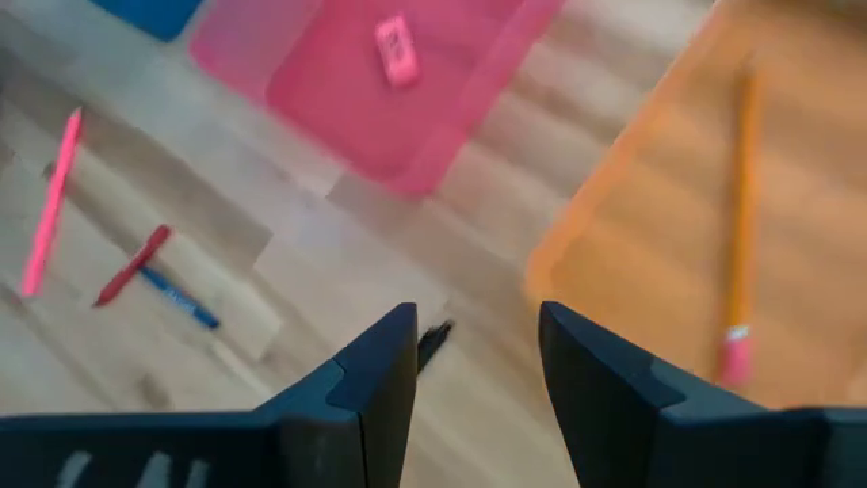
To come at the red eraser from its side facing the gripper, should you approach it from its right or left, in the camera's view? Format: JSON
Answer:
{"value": "right"}
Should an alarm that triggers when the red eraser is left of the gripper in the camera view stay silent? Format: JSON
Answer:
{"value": "no"}
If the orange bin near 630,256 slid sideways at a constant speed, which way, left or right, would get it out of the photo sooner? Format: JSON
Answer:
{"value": "right"}
